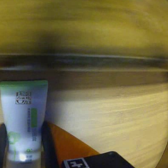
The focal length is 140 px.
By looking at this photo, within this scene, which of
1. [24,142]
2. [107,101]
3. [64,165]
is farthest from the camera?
[107,101]

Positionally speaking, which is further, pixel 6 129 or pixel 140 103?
pixel 140 103

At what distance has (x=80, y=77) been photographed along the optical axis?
18.8 centimetres

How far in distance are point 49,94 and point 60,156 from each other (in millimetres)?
98

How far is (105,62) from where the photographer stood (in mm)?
55

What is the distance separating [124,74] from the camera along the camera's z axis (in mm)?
212

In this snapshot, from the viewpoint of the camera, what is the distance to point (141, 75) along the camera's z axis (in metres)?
0.223

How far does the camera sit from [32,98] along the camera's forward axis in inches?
4.68

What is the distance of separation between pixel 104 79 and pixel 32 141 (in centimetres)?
12.9

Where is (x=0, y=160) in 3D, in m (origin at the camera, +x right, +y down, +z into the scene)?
(-0.050, 0.066, 0.072)

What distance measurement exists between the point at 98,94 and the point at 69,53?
0.145 m

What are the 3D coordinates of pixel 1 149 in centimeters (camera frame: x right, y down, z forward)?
(-5.8, 6.2, 8.5)

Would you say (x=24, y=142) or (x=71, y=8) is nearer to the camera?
(x=71, y=8)

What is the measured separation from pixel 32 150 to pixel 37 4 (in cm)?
13.8

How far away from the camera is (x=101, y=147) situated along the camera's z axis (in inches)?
6.73

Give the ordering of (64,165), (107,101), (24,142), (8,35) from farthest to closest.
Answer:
(107,101) → (24,142) → (64,165) → (8,35)

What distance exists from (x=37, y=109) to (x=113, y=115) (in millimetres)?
110

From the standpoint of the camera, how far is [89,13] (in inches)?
2.31

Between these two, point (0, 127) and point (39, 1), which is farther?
point (0, 127)

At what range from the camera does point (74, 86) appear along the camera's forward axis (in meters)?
0.181

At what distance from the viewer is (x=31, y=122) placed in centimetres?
12.0

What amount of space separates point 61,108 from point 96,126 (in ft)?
0.179

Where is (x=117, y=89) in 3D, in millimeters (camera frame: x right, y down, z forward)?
(51, 10, 201)
